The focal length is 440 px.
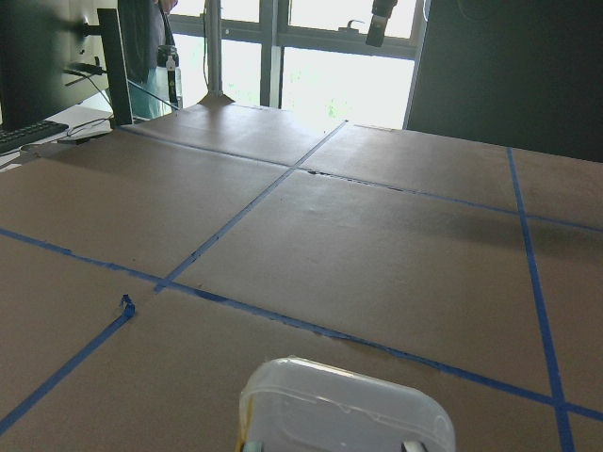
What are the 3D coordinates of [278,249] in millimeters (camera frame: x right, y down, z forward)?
(-31, 27, 568)

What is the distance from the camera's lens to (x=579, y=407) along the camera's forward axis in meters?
0.376

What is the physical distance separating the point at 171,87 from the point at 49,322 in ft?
3.098

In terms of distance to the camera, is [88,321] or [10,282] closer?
[88,321]

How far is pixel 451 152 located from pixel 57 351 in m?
0.874

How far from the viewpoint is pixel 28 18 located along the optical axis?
2.484 feet

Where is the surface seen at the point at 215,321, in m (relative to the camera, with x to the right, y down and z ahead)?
(-0.086, 0.092, 0.435)

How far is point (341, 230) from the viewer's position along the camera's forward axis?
0.627m

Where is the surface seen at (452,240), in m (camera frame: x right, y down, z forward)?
(0.215, 0.017, 0.625)

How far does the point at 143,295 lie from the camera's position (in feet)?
1.521

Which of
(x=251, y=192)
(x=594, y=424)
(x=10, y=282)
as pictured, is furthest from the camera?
(x=251, y=192)

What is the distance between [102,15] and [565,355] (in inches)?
40.59

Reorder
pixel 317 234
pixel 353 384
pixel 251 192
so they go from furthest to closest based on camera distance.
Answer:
1. pixel 251 192
2. pixel 317 234
3. pixel 353 384

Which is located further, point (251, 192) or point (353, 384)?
point (251, 192)

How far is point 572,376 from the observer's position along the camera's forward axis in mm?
408

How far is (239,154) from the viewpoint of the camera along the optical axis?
34.38 inches

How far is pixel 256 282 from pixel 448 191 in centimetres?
44.6

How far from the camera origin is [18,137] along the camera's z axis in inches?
44.36

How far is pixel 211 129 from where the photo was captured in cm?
100.8

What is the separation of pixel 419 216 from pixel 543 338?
0.278 m

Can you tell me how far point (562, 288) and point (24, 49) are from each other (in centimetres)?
92.4

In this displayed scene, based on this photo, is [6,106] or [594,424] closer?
[594,424]

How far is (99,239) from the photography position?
0.552 m
